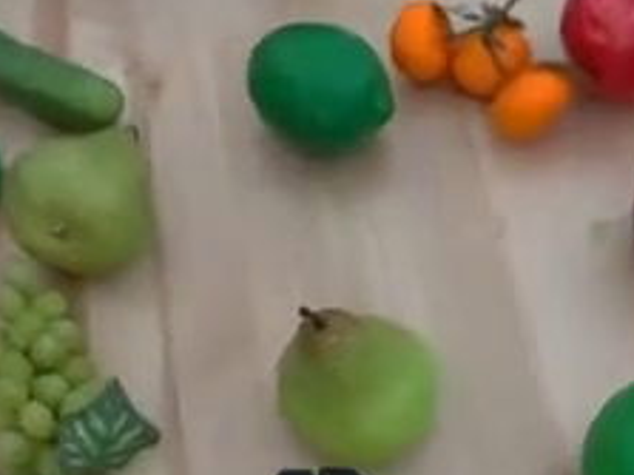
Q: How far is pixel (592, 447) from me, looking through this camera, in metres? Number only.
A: 0.412
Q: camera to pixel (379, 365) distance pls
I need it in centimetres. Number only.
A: 41.7
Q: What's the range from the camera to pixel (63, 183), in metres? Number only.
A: 0.477
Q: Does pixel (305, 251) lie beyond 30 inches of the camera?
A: no
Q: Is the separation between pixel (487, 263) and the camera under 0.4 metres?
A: no
